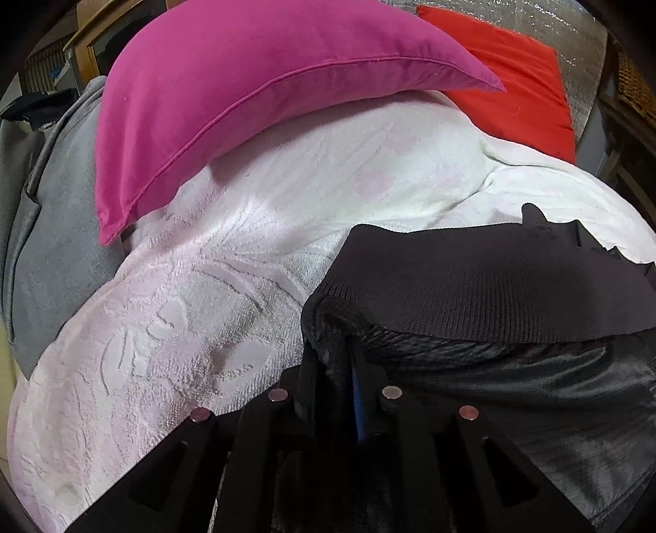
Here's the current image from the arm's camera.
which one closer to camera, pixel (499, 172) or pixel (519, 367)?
pixel (519, 367)

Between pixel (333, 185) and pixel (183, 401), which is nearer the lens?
pixel (183, 401)

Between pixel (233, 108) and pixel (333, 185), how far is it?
approx. 116 millimeters

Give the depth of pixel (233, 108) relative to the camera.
approx. 103 millimeters

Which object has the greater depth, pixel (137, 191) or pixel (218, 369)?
pixel (218, 369)

